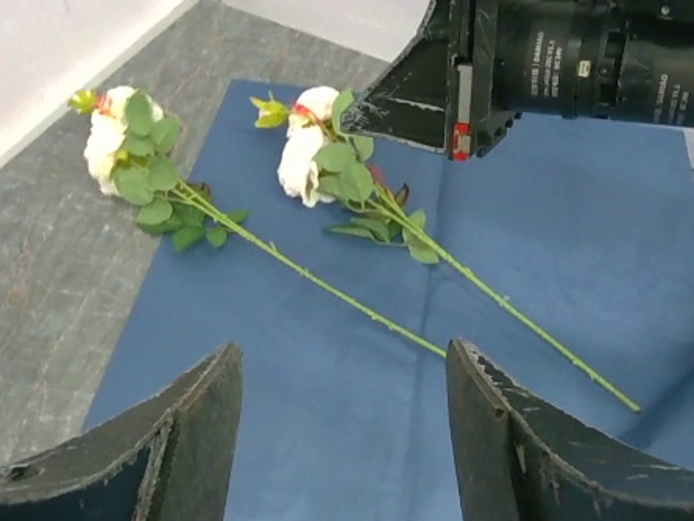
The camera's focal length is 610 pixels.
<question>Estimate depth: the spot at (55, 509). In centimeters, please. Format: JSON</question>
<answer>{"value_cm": 5.8}</answer>
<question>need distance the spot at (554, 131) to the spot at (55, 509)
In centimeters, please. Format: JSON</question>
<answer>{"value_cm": 71.0}</answer>
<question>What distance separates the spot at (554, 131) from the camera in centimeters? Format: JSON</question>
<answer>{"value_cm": 69.5}</answer>
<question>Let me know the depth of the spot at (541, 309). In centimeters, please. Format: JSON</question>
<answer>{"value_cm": 56.4}</answer>
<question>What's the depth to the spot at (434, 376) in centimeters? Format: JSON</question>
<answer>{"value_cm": 52.7}</answer>
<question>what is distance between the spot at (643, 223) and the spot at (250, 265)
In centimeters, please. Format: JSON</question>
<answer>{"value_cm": 39.9}</answer>
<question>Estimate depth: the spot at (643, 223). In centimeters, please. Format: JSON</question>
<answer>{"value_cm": 61.9}</answer>
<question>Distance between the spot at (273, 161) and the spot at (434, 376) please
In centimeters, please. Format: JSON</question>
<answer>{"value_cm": 29.9}</answer>
